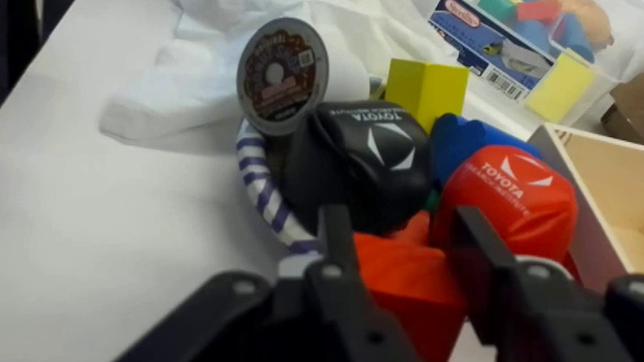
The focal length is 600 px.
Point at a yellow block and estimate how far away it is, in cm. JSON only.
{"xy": [424, 86], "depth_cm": 29.4}
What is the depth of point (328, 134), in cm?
21.9
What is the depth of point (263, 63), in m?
0.261
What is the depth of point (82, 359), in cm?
21.0
